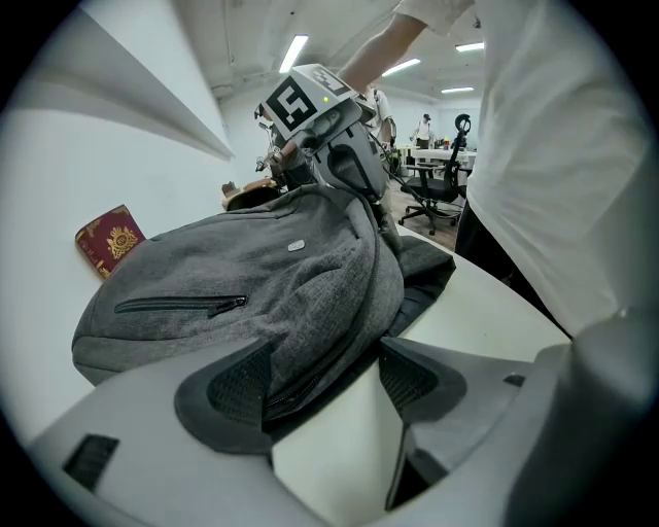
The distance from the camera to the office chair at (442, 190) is 1.165 m.
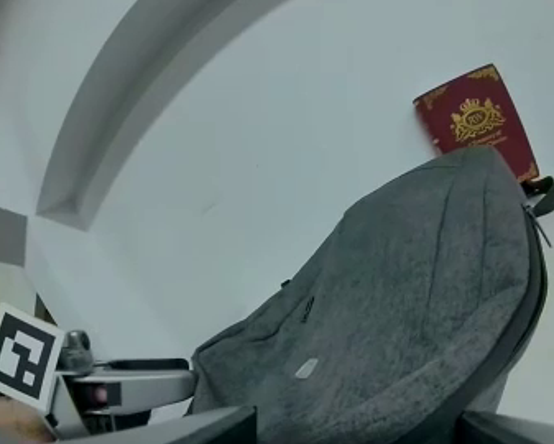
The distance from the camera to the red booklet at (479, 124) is 0.351 m.
